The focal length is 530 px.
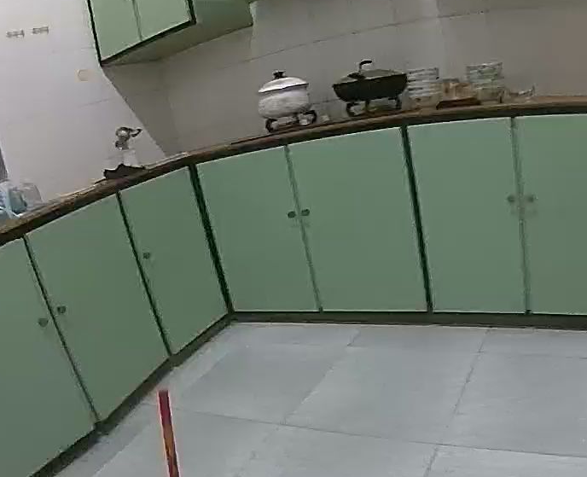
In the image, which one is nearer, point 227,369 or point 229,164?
point 227,369

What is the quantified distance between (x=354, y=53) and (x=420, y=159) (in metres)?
0.801

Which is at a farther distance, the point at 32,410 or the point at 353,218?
the point at 353,218

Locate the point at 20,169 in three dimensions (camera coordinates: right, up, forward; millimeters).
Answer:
(-1181, 353, 2053)

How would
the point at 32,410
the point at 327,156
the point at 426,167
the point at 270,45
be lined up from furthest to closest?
the point at 270,45 → the point at 327,156 → the point at 426,167 → the point at 32,410

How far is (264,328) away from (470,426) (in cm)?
114.1

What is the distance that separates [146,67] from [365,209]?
159.9 cm

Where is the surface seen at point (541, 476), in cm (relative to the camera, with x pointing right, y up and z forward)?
(56.9, -52.8, 101.2)

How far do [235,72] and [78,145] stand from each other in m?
0.843

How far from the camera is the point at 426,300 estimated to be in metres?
1.868

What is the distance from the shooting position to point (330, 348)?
1.888m

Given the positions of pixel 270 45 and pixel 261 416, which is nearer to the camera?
pixel 261 416

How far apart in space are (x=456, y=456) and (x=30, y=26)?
2.448 metres

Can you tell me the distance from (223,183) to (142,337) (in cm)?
70.4

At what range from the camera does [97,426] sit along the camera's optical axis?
5.592 ft

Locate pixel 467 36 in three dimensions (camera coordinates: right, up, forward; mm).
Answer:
(681, 872, 1989)

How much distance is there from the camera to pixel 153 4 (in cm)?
216.4

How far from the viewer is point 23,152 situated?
2075 mm

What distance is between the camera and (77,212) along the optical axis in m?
1.677

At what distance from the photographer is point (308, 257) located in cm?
206.3

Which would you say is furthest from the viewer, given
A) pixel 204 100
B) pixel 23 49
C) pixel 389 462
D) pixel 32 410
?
pixel 204 100

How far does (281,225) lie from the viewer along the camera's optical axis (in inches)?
81.87

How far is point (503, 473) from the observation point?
1061 millimetres
